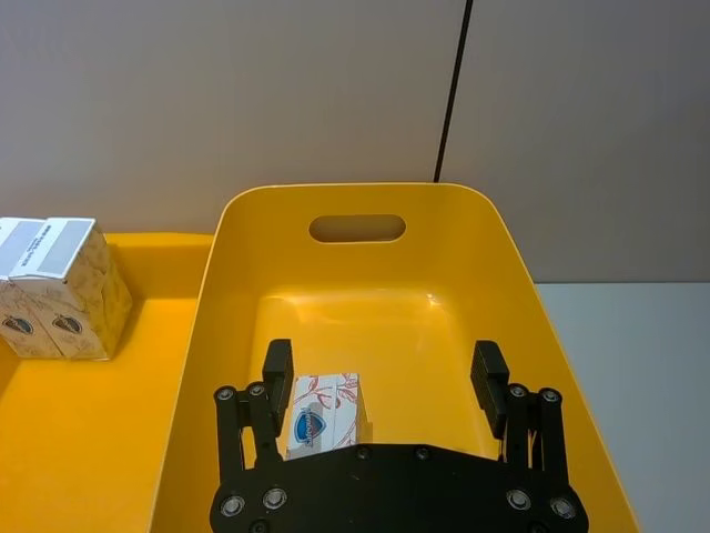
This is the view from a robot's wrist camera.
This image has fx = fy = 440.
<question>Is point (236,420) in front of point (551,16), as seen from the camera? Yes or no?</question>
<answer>yes</answer>
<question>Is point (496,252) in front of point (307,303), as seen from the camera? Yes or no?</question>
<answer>yes</answer>
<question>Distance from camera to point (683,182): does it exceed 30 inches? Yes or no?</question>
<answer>no</answer>
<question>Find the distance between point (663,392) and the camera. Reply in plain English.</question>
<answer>Point (663,392) appears at a camera distance of 13.9 inches.</answer>
